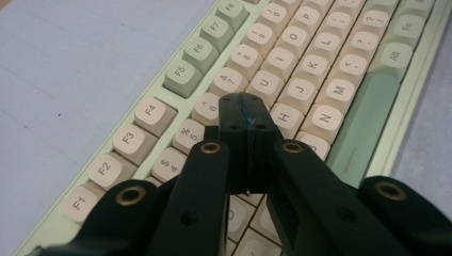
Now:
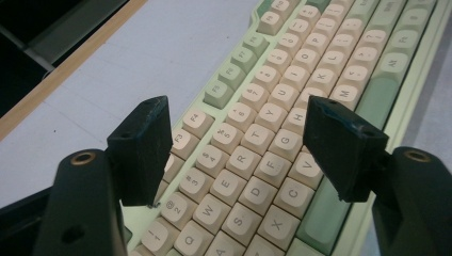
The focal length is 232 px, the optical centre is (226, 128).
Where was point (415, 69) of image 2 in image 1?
[416, 65]
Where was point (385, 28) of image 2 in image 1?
[387, 9]
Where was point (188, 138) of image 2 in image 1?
[141, 138]
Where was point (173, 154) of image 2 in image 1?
[122, 158]
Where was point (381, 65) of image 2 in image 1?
[381, 57]
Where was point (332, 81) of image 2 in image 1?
[324, 72]
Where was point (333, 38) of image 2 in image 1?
[326, 16]
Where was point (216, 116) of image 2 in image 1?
[180, 108]
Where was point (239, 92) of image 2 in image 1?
[210, 77]
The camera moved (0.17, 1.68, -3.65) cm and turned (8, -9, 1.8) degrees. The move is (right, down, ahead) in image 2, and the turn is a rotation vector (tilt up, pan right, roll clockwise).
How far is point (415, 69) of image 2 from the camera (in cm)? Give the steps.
Same point in image 1: (416, 65)
Lens distortion: small
Corrected for the turn = (416, 65) rotated by (-8, 9, -1.8) degrees = (476, 84)
Shift in x = 476 - 415 = 61 px
Pixels from centre = 476 - 226 = 250 px
Depth = (focal length * move right - pixels from centre * move ahead) / shift = (232 * 0.17 - 250 * (-3.65)) / 61 = (39.44 - (-912.5)) / 61 = 951.94 / 61 = 15.6 cm
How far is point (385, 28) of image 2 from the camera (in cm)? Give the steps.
Same point in image 1: (387, 9)
Lens distortion: small
Corrected for the turn = (387, 9) rotated by (-8, 9, -1.8) degrees = (431, 29)
Shift in x = 431 - 385 = 46 px
Pixels from centre = 431 - 226 = 205 px
Depth = (focal length * move right - pixels from centre * move ahead) / shift = (232 * 0.17 - 205 * (-3.65)) / 46 = (39.44 - (-748.25)) / 46 = 787.69 / 46 = 17.1 cm
